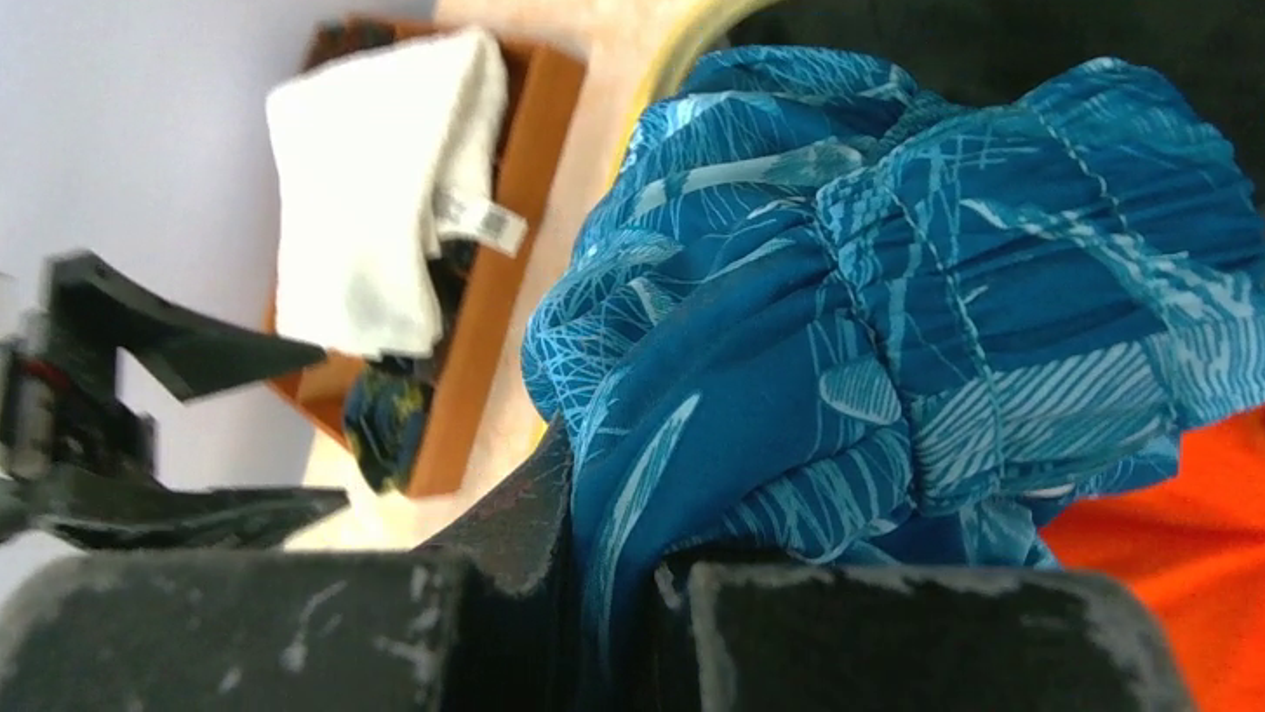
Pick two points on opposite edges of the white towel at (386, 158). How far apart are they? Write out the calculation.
Actual size ≈ 23.0 cm
Edges: (386, 47), (386, 352)
Size in the image = 352 - 47 = 305 px
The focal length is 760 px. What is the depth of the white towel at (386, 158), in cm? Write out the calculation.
Distance from the camera = focal length * actual size / size in the image = 760 * 23.0 / 305 = 57.3 cm
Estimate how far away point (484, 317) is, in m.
0.558
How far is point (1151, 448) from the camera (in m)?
0.091
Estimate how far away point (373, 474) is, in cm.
57.1
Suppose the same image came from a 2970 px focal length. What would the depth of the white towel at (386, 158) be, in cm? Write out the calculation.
Distance from the camera = focal length * actual size / size in the image = 2970 * 23.0 / 305 = 224.0 cm
